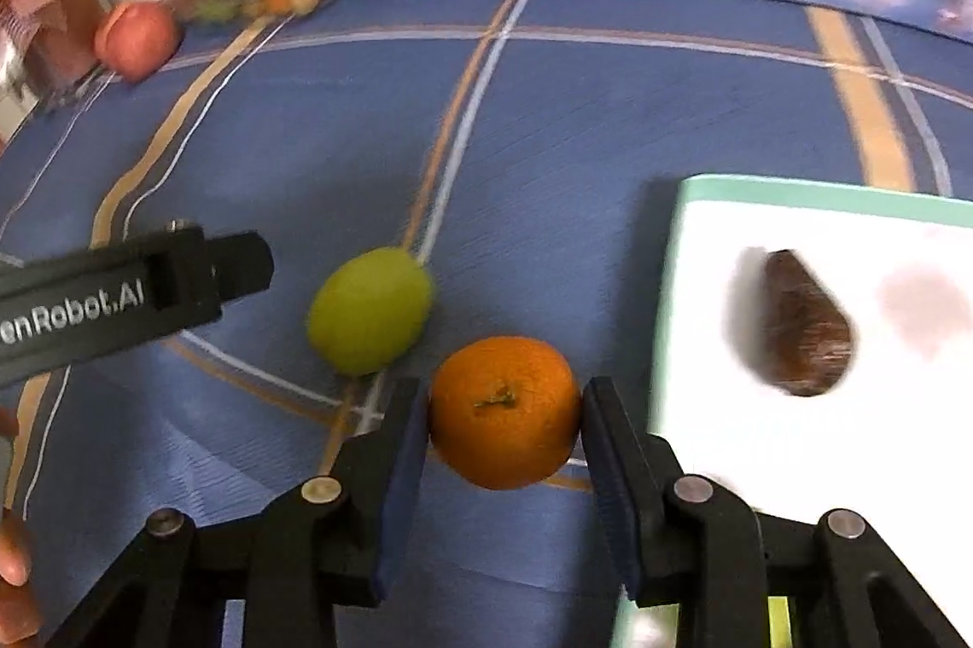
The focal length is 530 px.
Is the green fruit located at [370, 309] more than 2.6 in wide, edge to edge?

No

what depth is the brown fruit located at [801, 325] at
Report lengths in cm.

14.3 cm

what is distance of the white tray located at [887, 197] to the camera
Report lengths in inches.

6.3 in

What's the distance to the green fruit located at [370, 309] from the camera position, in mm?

173 mm

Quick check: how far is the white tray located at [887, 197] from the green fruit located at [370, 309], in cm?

19.7 cm

